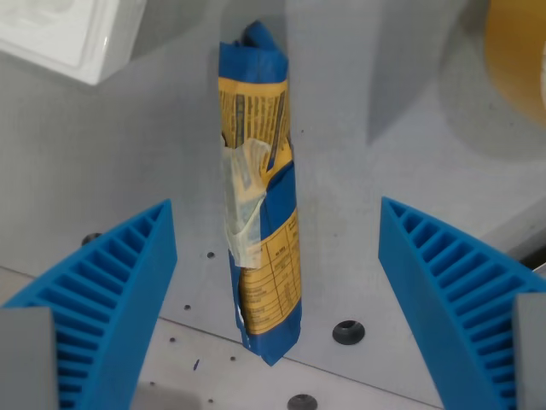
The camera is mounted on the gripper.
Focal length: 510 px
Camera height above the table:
22.0 cm
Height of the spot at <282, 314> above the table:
2.9 cm
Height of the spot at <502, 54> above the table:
1.6 cm
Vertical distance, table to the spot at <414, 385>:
0.0 cm
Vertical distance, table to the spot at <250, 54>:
3.3 cm
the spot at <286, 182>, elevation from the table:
1.6 cm
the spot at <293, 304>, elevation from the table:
2.2 cm
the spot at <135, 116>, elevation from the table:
0.0 cm
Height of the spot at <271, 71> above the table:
3.5 cm
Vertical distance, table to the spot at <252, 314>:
3.6 cm
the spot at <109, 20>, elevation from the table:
4.3 cm
